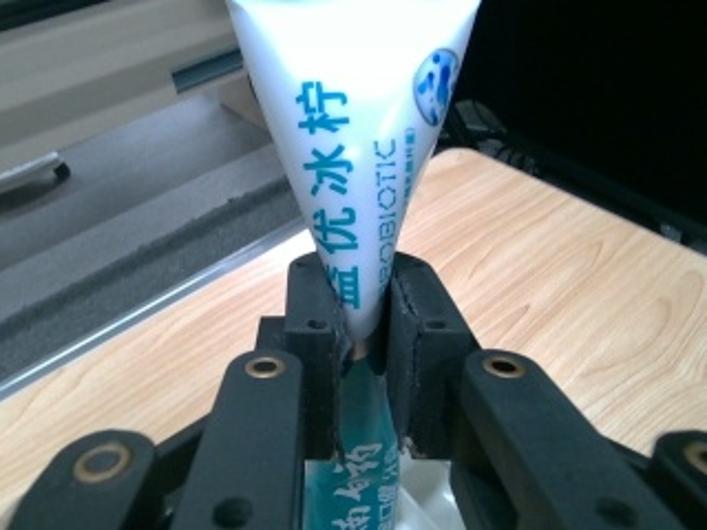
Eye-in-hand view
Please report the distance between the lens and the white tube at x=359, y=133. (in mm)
Looks like 74 mm.
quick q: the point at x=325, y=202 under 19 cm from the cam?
Yep.
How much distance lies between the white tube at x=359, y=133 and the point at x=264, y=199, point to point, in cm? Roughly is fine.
It's about 141 cm.
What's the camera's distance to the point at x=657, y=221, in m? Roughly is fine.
The depth is 1.26 m.
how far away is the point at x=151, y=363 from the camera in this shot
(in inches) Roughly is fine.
About 13 in.
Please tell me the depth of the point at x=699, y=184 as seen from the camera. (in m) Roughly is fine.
Depth: 1.12 m.
